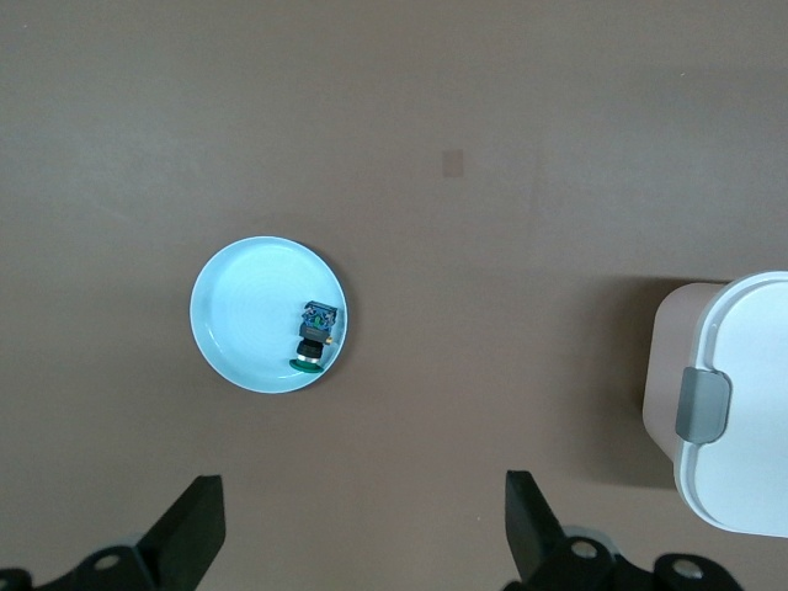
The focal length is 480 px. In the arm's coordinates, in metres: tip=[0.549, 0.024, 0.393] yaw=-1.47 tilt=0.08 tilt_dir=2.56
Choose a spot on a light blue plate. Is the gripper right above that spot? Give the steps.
Light blue plate: at (255, 286)
Going straight down, the gripper lands at: (407, 301)
Gap right in the image ≈ -0.179 m
Gap up in the image ≈ 0.022 m
Image right, in the arm's axes = (cos(yaw), sin(yaw)) = (cos(-1.47), sin(-1.47)) = (0.101, -0.995)
Image up, in the arm's axes = (-sin(yaw), cos(yaw)) = (0.995, 0.101)
Move = gap right × image right + gap up × image up = -0.179 × (0.101, -0.995) + 0.022 × (0.995, 0.101) = (0.004, 0.180) m
Goal = tip + move = (0.549, 0.024) + (0.004, 0.180) = (0.553, 0.204) m
Length of the move = √(0.004² + 0.180²) = 0.180 m
Lined up (within 0.02 m)? 0.180 ≥ 0.02, so no
